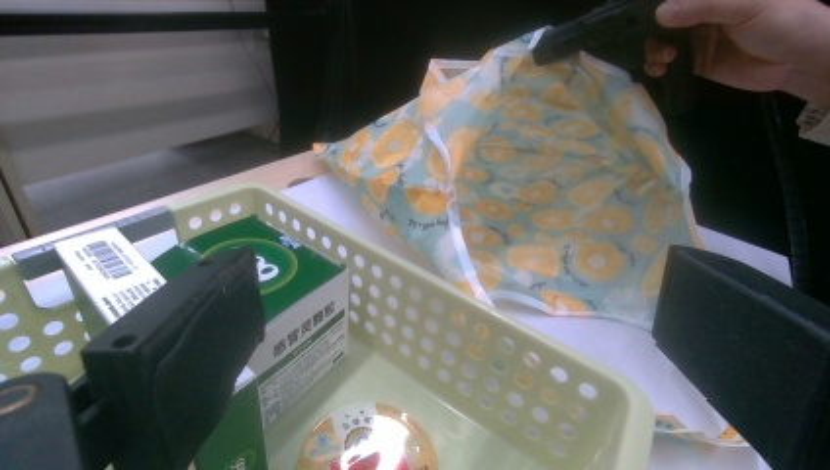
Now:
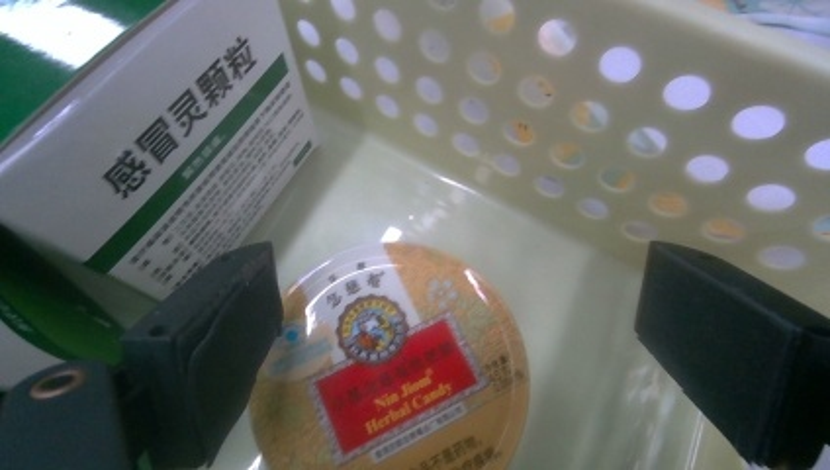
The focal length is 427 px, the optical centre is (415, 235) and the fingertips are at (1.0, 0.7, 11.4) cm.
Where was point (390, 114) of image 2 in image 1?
[388, 342]
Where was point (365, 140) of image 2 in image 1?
[372, 355]
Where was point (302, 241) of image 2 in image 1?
[332, 400]
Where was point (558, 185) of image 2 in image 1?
[468, 387]
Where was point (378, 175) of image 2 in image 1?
[376, 375]
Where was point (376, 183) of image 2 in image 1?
[374, 379]
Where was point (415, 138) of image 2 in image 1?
[399, 356]
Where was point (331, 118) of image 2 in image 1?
[357, 341]
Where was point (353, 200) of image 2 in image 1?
[360, 386]
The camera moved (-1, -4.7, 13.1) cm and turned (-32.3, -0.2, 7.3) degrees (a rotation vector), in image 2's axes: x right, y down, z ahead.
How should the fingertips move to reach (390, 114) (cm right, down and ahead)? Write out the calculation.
In image 1: (388, 342)
Lens distortion: small
Corrected for the turn = (388, 342) rotated by (32.3, 0.2, -7.3) degrees = (387, 98)
Parallax in y = 98 - 114 = -16 px
Pixels from centre = 98 - 235 = -137 px
Depth = (focal length · move down - pixels from centre · move ahead) / parallax = (427 · (-4.7) - (-137) · 13.1) / (-16) = (-2006.9 - (-1794.7)) / (-16) = -212.2 / (-16) = 13.3 cm
Right of the camera = (x - centre x) · depth / focal length = (390 - 415) · 13.3 / 427 = -0.8 cm
Down from the camera = (y - centre y) · depth / focal length = (114 - 235) · 13.3 / 427 = -3.8 cm
From the fingertips = (right, down, depth) - fingertips = (-0.8, -3.8, 13.3) - (1.0, 0.7, 11.4) = (-1.8, -4.5, 1.9) cm
Is that point where the fingertips would close? no
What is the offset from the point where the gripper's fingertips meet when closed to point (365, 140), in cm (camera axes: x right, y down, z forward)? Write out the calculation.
In image 1: (372, 355)
Lens distortion: small
Corrected for the turn = (372, 355) rotated by (32.3, 0.2, -7.3) degrees = (373, 113)
Parallax in y = 113 - 140 = -27 px
Pixels from centre = 113 - 235 = -122 px
Depth = (focal length · move down - pixels from centre · move ahead) / parallax = (427 · (-4.7) - (-122) · 13.1) / (-27) = (-2006.9 - (-1598.2)) / (-27) = -408.7 / (-27) = 15.1 cm
Right of the camera = (x - centre x) · depth / focal length = (365 - 415) · 15.1 / 427 = -1.8 cm
Down from the camera = (y - centre y) · depth / focal length = (140 - 235) · 15.1 / 427 = -3.4 cm
From the fingertips = (right, down, depth) - fingertips = (-1.8, -3.4, 15.1) - (1.0, 0.7, 11.4) = (-2.8, -4.1, 3.7) cm
Is that point where the fingertips would close? no
